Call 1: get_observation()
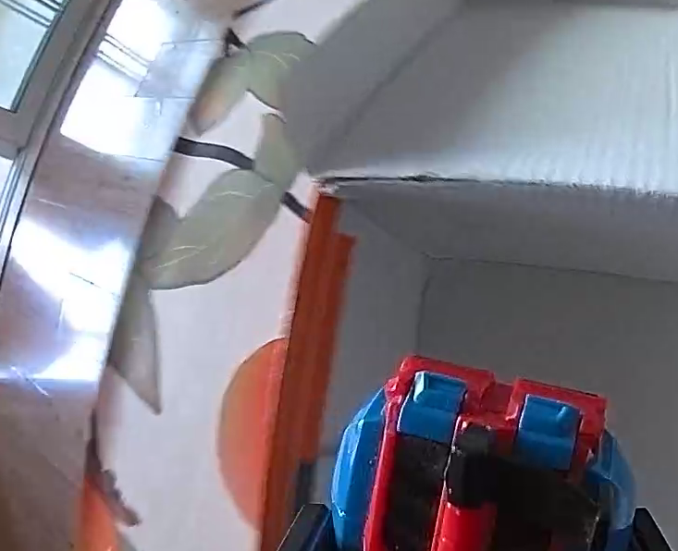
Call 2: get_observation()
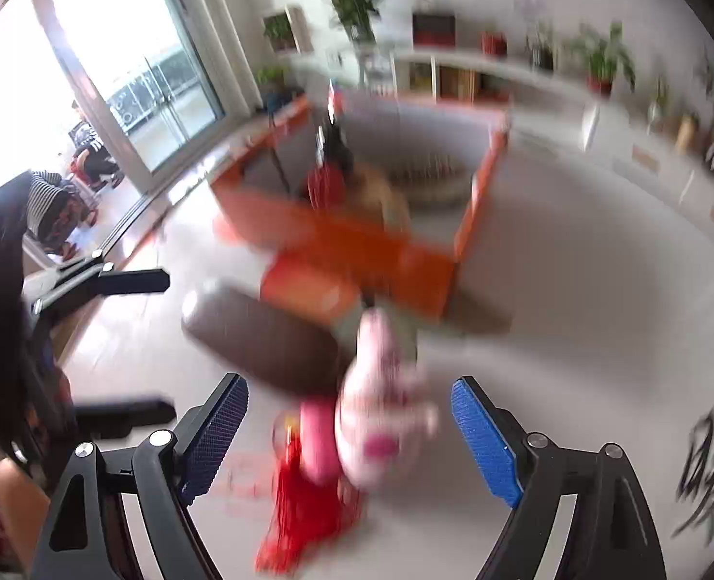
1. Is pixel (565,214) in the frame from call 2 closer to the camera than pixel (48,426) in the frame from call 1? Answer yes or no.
yes
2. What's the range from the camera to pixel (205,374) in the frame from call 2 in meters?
0.21 metres
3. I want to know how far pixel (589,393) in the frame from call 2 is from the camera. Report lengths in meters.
0.16 metres
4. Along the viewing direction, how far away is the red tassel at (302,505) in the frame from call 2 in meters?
0.15 metres
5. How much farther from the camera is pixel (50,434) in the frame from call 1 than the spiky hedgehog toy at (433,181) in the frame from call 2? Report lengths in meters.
0.94 metres
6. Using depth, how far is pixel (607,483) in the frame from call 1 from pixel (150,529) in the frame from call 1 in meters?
0.29 metres
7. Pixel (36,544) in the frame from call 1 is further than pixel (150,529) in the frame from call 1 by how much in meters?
0.92 metres
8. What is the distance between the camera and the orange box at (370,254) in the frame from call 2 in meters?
0.20 metres
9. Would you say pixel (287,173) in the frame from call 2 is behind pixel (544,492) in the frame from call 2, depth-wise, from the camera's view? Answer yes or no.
yes
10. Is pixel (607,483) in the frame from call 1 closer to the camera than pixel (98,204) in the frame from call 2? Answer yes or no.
yes
